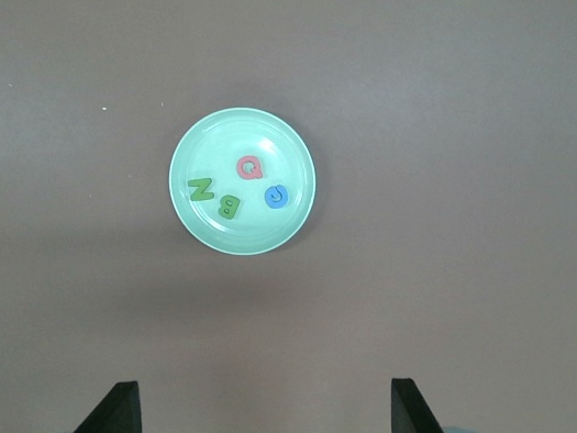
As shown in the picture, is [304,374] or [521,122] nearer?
[521,122]

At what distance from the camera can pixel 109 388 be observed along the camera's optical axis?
65.6cm

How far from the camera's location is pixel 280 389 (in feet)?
2.108

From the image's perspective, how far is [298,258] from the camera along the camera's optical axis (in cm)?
61.2

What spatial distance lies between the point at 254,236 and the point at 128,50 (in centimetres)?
30.5

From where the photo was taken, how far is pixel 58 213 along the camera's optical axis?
620mm

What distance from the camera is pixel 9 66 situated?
1.946ft

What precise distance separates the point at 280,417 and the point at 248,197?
34.6 cm

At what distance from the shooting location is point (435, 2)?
55.5 cm

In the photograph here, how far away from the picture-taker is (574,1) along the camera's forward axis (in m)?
0.546

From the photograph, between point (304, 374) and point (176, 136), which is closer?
point (176, 136)

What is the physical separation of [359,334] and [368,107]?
32.6 cm

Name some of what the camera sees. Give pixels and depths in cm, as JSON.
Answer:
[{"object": "green plate", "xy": [223, 141], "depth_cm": 59.0}]

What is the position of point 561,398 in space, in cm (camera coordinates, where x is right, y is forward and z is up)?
(41.3, 62.3, -27.5)

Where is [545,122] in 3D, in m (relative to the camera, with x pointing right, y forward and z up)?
(0.346, 0.569, 0.127)

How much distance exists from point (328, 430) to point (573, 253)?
1.465 ft

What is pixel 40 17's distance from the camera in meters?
0.582
